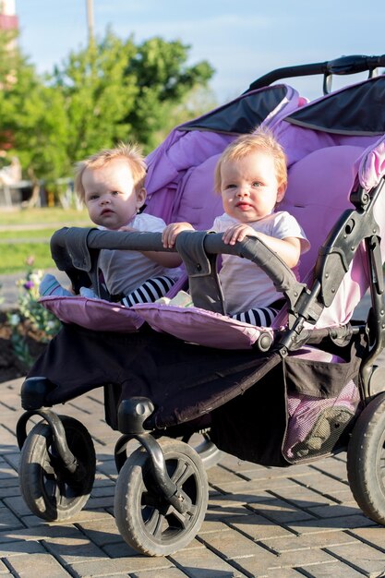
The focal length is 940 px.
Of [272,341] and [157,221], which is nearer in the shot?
[272,341]

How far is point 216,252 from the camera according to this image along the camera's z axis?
9.68 ft

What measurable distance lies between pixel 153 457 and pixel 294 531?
0.70m

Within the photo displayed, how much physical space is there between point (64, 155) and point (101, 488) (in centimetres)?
2820

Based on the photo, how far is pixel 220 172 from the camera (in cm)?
342

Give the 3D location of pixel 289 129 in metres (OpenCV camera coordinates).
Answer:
(0.42, -0.69, 4.07)

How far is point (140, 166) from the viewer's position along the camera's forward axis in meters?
3.78

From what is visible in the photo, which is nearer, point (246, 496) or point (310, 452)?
point (310, 452)

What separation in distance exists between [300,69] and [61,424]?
2051 mm

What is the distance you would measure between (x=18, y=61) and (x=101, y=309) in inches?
1146

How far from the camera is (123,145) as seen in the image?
12.7 feet

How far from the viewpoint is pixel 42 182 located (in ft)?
108

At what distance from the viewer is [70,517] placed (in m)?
3.46

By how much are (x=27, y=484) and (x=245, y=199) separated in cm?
126

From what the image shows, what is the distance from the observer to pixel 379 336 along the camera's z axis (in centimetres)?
332

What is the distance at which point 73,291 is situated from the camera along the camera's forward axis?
376 cm

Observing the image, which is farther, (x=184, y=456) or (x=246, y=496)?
(x=246, y=496)

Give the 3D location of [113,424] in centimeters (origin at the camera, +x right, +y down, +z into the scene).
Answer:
(-29, 50, 350)

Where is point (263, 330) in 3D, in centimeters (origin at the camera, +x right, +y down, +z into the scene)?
(22, 13, 293)

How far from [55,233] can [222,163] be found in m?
0.70

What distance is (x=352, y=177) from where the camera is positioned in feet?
12.0
